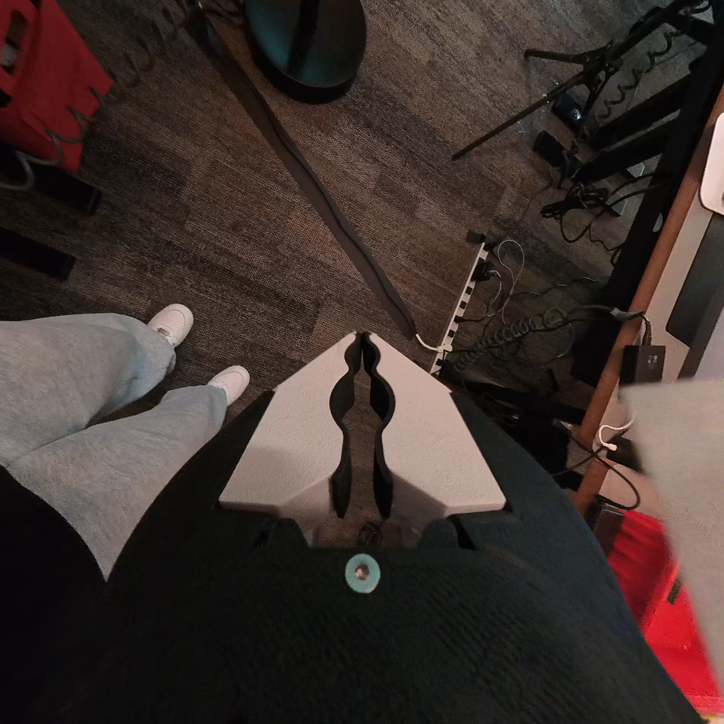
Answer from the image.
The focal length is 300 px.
> Quick check: how far is the surface at (x=528, y=118) from the surface at (x=638, y=683)?
Options: 3.19 m | 5.88 m | 10.85 m | 1.73 m
1.73 m
> Compare the surface at (x=279, y=117) with the surface at (x=640, y=259): which one is closer to the camera?
Options: the surface at (x=279, y=117) | the surface at (x=640, y=259)
the surface at (x=640, y=259)
> Range to the surface at (x=638, y=683)?
Options: 0.04 m | 0.02 m | 0.16 m | 0.08 m
0.04 m
